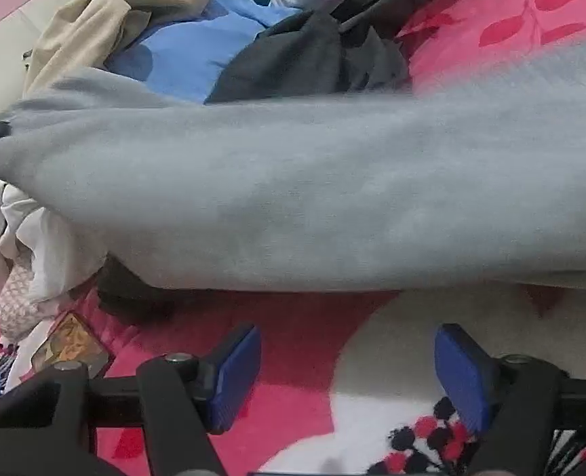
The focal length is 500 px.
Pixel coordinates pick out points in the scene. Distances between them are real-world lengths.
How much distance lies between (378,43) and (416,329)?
12.26 inches

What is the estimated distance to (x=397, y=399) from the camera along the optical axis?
8.07 inches

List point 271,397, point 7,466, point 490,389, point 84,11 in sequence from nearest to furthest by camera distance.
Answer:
point 7,466 < point 490,389 < point 271,397 < point 84,11

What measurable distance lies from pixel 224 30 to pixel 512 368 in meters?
0.578

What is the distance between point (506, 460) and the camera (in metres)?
0.062

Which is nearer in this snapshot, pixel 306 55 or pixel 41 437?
pixel 41 437

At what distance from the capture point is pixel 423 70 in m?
0.442

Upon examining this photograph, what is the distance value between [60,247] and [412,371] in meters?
0.421

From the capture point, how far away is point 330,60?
1.349ft

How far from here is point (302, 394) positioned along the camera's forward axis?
0.241m

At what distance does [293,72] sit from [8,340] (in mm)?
451

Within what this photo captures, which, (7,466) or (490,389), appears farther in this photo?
(490,389)

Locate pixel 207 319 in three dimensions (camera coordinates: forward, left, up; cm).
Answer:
(33.6, 5.8, -5.5)

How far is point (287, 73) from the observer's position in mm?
413

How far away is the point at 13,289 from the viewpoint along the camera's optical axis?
1.915ft

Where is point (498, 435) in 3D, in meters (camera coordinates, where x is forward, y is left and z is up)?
(0.068, -0.031, -0.030)

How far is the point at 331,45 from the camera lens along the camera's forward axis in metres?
0.420

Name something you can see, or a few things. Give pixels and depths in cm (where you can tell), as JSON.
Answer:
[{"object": "long grey garment", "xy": [440, 181]}, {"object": "dark garment", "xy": [315, 59], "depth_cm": 41.2}]
